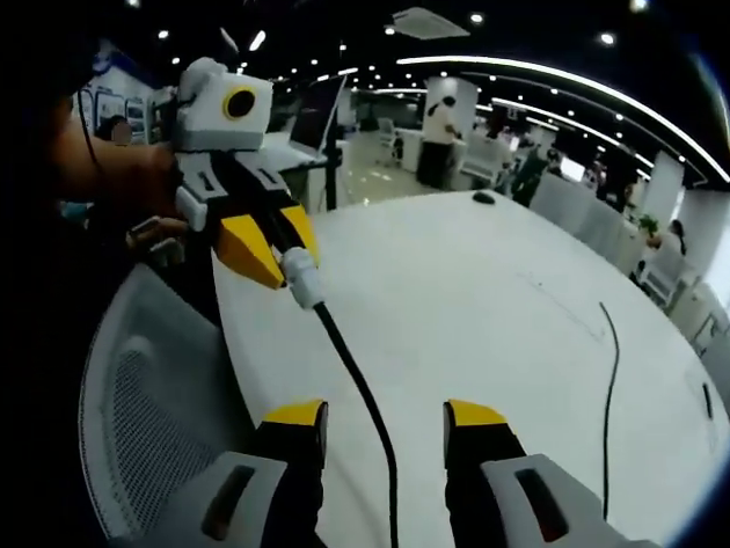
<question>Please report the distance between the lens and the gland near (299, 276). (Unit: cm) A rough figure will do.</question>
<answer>13</answer>
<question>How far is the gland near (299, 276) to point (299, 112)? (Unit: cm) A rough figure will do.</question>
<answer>84</answer>
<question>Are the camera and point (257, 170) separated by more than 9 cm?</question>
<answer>Yes.</answer>
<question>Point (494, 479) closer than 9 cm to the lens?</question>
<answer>Yes.</answer>
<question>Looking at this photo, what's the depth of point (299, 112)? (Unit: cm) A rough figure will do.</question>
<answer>71</answer>
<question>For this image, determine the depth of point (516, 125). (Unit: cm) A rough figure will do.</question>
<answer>250</answer>
